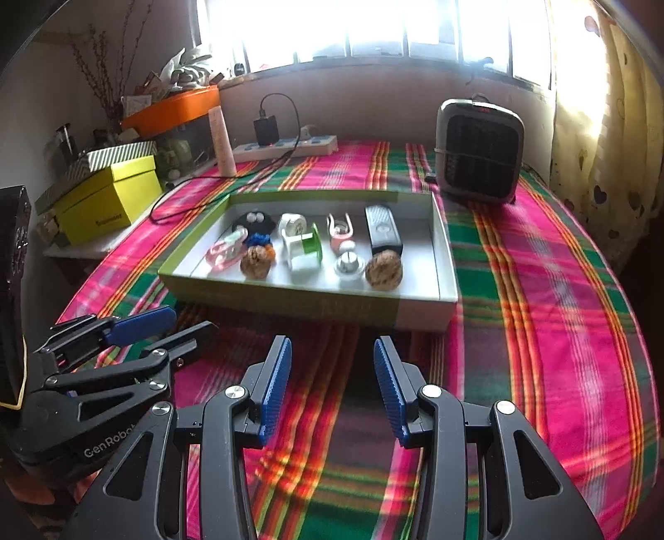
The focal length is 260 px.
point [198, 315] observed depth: 200 millimeters
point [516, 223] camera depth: 254 millimeters
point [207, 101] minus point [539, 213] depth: 204 millimeters
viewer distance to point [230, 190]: 392 millimeters
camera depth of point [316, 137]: 494 millimeters
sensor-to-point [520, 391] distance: 122 millimeters
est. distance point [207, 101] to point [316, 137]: 318 millimeters
